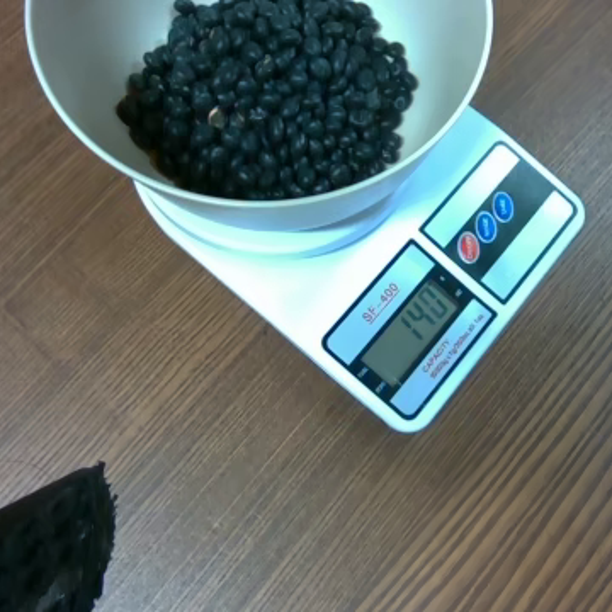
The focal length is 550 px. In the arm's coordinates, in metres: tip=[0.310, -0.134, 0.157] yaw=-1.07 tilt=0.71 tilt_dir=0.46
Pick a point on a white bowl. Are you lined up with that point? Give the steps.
White bowl: at (92, 36)
Spot straight below the gripper: (365, 470)
Offset right in the image ≈ -0.115 m
Offset up in the image ≈ 0.170 m
Image right, in the arm's axes = (cos(yaw), sin(yaw)) = (cos(-1.07), sin(-1.07)) = (0.480, -0.877)
Image up, in the arm's axes = (-sin(yaw), cos(yaw)) = (0.877, 0.480)
Move = offset right * image right + offset up * image up = -0.115 * (0.480, -0.877) + 0.170 * (0.877, 0.480) = (0.094, 0.182) m
New position = tip + move = (0.310, -0.134) + (0.094, 0.182) = (0.404, 0.048) m
Distance to move = sqrt(0.094^2 + 0.182^2) = 0.205 m
Lined up (within 0.02 m)? 0.205 >= 0.02, so no
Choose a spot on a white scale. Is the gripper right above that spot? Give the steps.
White scale: at (393, 289)
Spot straight below the gripper: (365, 470)
Offset right in the image ≈ 0.012 m
Offset up in the image ≈ 0.084 m
Image right, in the arm's axes = (cos(yaw), sin(yaw)) = (cos(-1.07), sin(-1.07)) = (0.480, -0.877)
Image up, in the arm's axes = (-sin(yaw), cos(yaw)) = (0.877, 0.480)
Move = offset right * image right + offset up * image up = 0.012 * (0.480, -0.877) + 0.084 * (0.877, 0.480) = (0.079, 0.030) m
New position = tip + move = (0.310, -0.134) + (0.079, 0.030) = (0.389, -0.104) m
Distance to move = sqrt(0.079^2 + 0.030^2) = 0.085 m
Lined up (within 0.02 m)? 0.085 >= 0.02, so no
